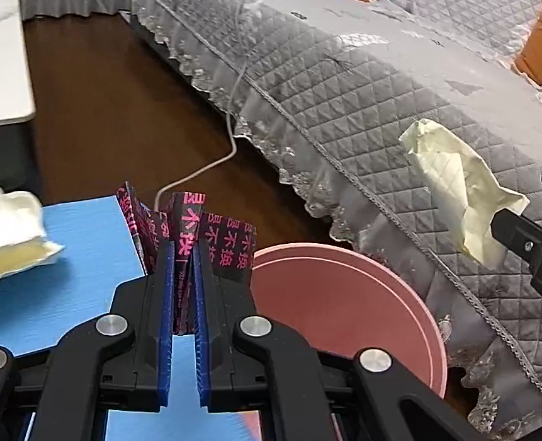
Input: Find the distance between the blue tabletop seen at (70,309) and the camera.
Output: 25.5 cm.
Input: How much distance lies between point (70,9) and point (169,281), point to point?
Output: 218.6 cm.
Input: Tell me the distance from the viewpoint to the pink bin seen at (373,295).
Output: 43.1 cm.
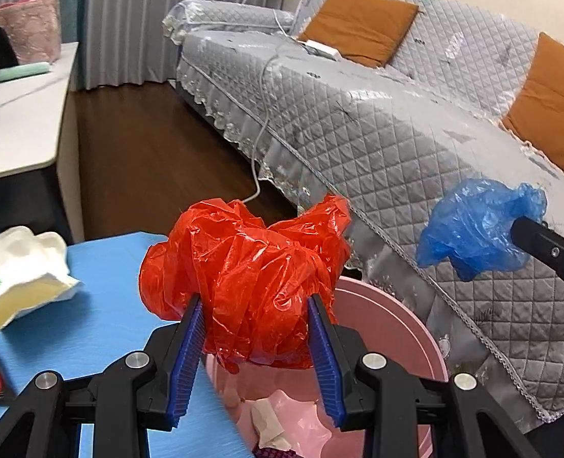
Input: Find the distance between the blue worktop seen at (90,334) and the camera.
Output: 20.5 cm.
Input: How much distance lies between point (510,293) and the blue worktop seen at (90,334), point to point?
Output: 54.0 cm.
Input: Tell me the distance from the viewpoint to the red bag seen at (253,278).
Output: 11.0 cm.
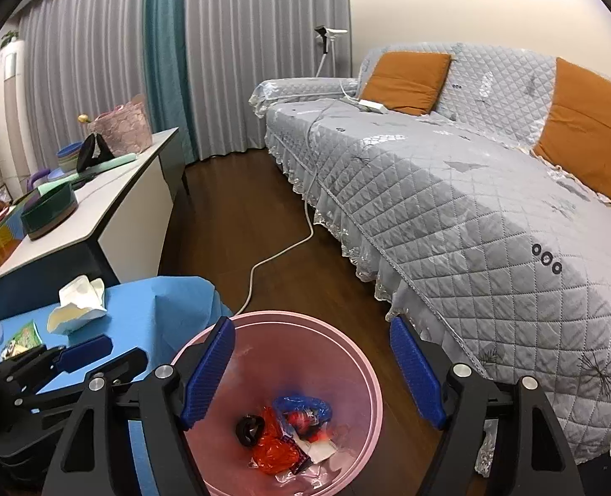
Input: Find the distance between the grey quilted sofa seen at (458,199) and the camera.
Output: 31.9 cm.
Input: How much distance lies between the grey quilted sofa seen at (458,199) and point (336,52), point to point?
Output: 209.2 cm.
Input: Tell me the distance from the viewpoint to the pink trash bin seen at (366,366).
Output: 25.5 cm.
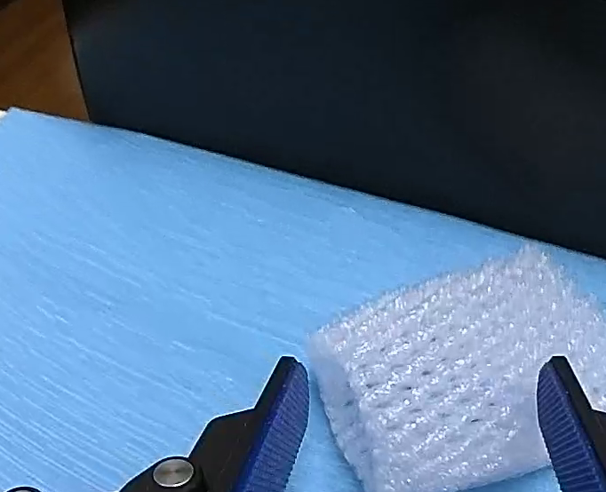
Input: Find the distance between the dark low table seen at (514,61) and the camera.
Output: 14.3 cm.
Input: How much distance lies between the blue mat seen at (70,328) and point (558,380), point to point?
Output: 14.2 cm.
Input: Tell me the distance from the viewpoint to the blue mat seen at (70,328).
Output: 16.4 cm.
